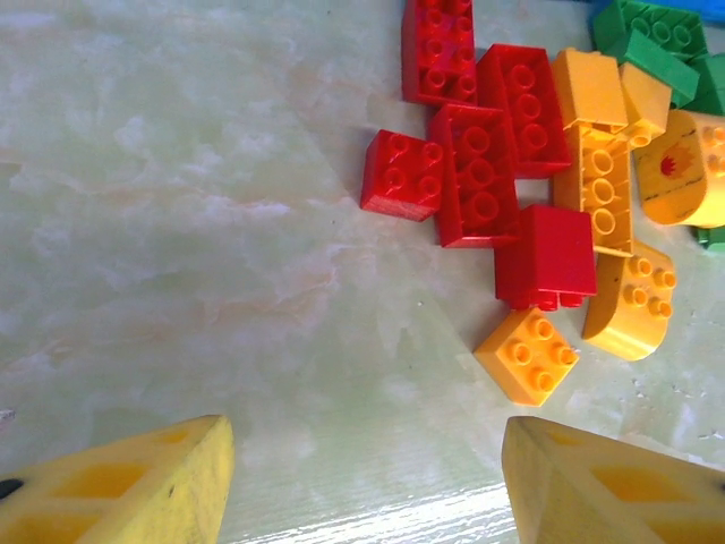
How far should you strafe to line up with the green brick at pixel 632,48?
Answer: Something like 13.7 cm right.
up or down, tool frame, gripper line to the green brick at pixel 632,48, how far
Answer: Around 6.2 cm up, I think.
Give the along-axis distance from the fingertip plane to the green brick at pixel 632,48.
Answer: 19.4 cm from the fingertips.
